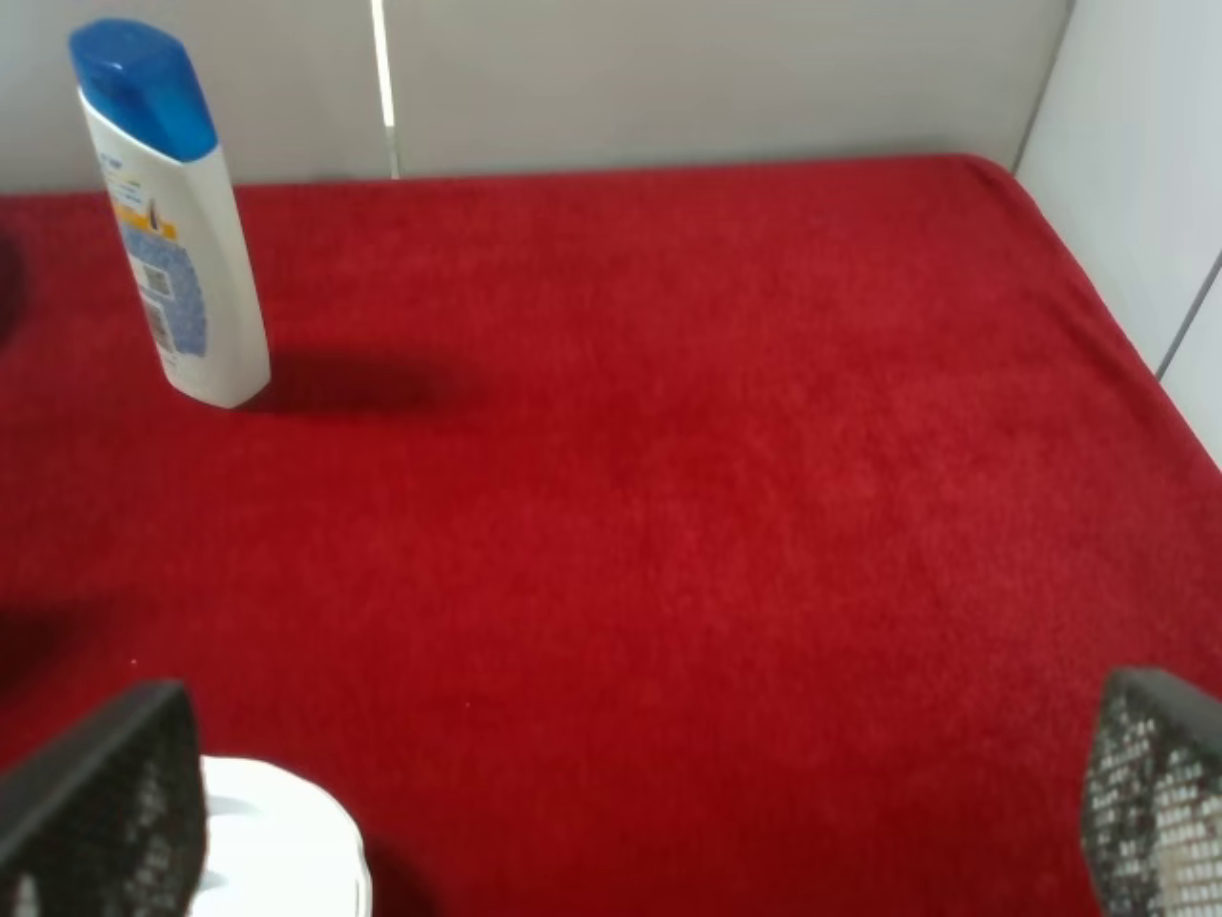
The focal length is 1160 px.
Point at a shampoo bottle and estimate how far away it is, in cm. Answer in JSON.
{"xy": [170, 218], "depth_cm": 44.4}
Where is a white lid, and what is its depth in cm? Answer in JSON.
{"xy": [268, 851], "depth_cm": 35.5}
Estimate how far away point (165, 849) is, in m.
0.117
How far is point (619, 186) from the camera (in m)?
0.658
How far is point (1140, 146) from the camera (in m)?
0.600
